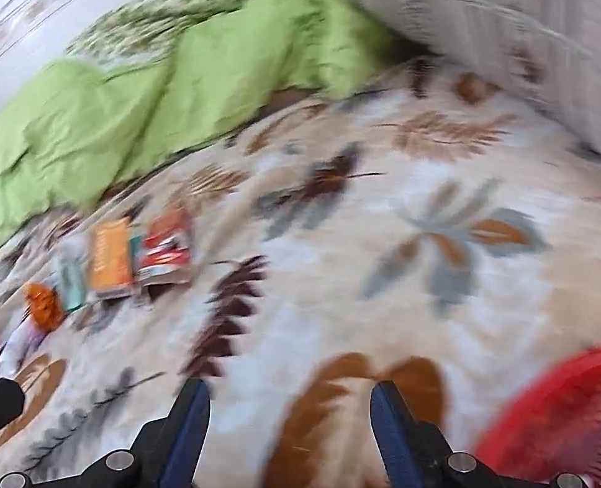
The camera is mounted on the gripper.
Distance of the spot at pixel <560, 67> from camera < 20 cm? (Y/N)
N
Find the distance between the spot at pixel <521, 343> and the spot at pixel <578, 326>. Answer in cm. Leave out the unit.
4.6
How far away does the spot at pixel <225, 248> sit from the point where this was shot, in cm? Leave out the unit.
40.6
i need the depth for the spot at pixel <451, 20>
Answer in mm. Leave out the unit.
448
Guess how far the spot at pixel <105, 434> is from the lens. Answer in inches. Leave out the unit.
10.0
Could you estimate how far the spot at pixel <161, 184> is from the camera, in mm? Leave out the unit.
625
